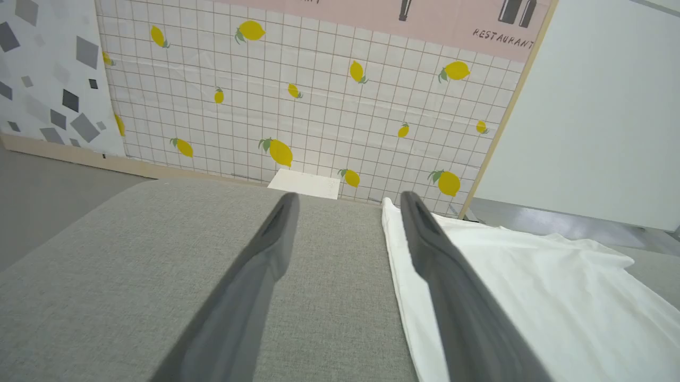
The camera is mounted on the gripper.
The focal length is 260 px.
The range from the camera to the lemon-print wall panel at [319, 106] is 0.833 meters.
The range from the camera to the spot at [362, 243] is 0.321 meters.
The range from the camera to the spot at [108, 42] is 0.777 meters.
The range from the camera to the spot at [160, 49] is 0.782 meters.
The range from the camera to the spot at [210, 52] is 0.779 meters.
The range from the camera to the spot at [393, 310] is 0.238 meters.
